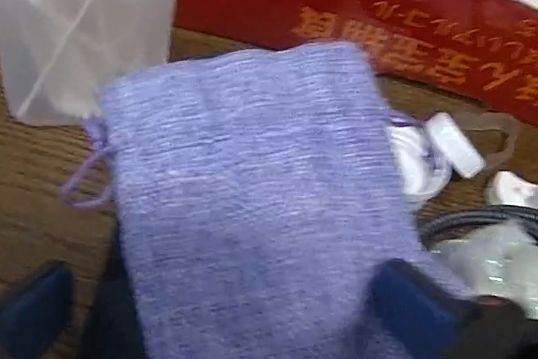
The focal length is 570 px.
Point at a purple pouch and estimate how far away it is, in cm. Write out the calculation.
Location: (257, 220)
Opposite edges: (129, 284), (410, 209)
Size in the image = √((410 - 129)² + (284 - 209)²) = 291 px
Actual size ≈ 7.8 cm
Depth = focal length × actual size / size in the image = 570 × 7.8 / 291 = 15.3 cm
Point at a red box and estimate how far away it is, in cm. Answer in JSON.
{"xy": [448, 36], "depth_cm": 23.5}
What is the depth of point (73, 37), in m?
0.19
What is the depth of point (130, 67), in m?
0.20
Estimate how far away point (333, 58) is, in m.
0.17
